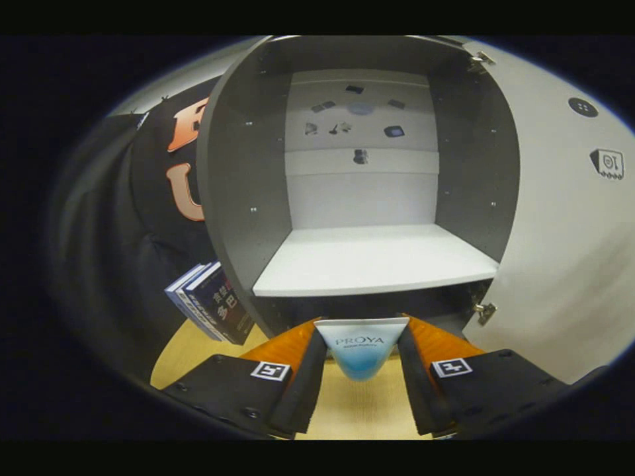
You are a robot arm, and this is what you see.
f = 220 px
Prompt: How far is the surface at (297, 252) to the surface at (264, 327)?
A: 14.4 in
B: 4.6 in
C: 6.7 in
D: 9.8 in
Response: C

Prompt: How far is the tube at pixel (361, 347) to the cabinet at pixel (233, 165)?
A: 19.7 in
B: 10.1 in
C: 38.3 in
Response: B

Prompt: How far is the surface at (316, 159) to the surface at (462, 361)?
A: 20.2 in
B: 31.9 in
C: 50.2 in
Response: A

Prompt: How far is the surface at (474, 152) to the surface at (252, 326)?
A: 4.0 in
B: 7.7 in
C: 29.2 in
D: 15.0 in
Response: C

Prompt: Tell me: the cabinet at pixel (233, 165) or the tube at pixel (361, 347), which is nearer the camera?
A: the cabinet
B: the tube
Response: B

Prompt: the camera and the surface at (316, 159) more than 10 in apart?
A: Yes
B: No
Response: A

